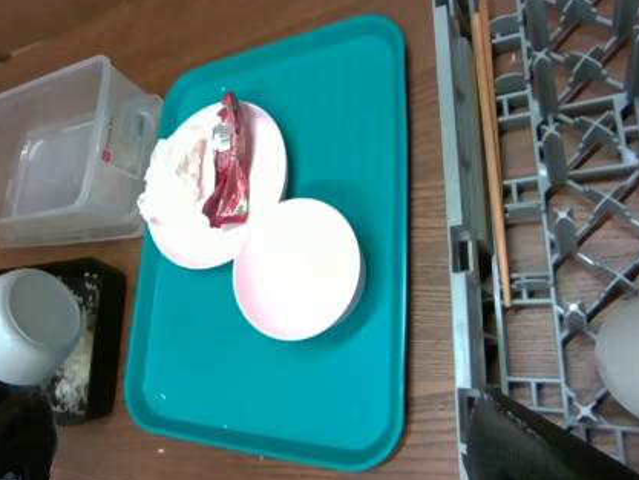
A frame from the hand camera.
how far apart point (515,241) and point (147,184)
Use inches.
Straight line: 14.9 in.
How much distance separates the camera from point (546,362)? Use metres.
It's roughly 0.359 m from the lens.
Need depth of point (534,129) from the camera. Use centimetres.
That's 39.5 cm.
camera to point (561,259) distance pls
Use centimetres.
Close to 36.9 cm.
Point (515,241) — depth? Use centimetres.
Roughly 39.0 cm from the viewpoint.
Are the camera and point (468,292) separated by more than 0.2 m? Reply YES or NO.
YES
